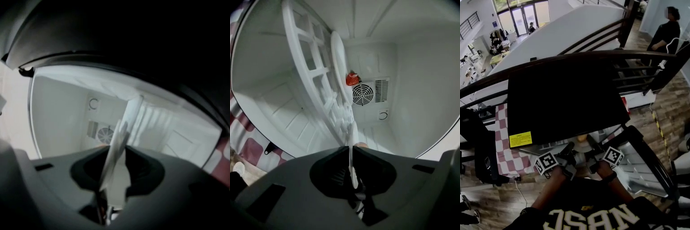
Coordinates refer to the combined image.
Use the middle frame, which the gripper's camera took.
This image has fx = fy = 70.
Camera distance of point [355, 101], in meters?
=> Estimated at 0.241 meters.
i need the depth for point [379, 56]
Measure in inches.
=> It's about 5.7 inches away.
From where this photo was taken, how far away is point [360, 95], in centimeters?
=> Close to 22.6 centimeters.
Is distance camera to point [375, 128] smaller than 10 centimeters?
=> no
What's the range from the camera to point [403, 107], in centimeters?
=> Roughly 17.6 centimeters from the viewpoint.
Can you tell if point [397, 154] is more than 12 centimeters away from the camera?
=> yes
